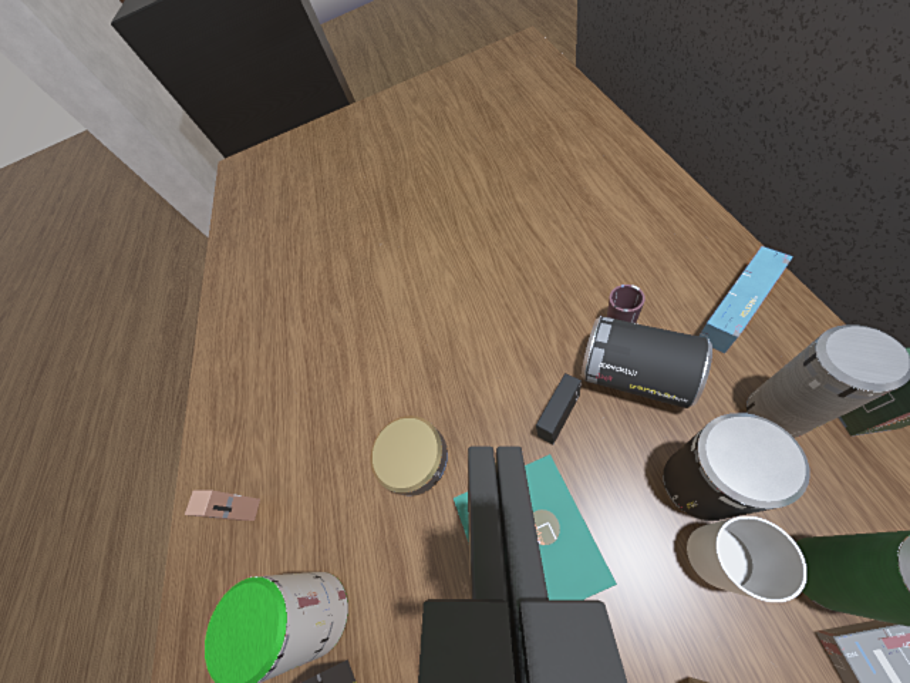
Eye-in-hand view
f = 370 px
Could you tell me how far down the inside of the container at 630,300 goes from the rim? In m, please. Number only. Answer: 0.057
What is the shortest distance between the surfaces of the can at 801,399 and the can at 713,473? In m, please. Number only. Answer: 0.049
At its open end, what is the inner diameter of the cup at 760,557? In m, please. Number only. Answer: 0.050
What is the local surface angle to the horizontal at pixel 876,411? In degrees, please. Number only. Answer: 90
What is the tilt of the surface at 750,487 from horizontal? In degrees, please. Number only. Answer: 0
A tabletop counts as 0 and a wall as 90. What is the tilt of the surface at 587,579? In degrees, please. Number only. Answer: 0
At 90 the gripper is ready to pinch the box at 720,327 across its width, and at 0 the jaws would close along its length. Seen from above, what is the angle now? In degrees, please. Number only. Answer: 48
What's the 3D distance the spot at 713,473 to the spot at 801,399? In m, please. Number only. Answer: 0.117
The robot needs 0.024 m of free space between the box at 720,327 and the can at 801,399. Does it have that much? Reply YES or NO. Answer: YES.
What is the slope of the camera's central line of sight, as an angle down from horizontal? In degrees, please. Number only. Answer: 58
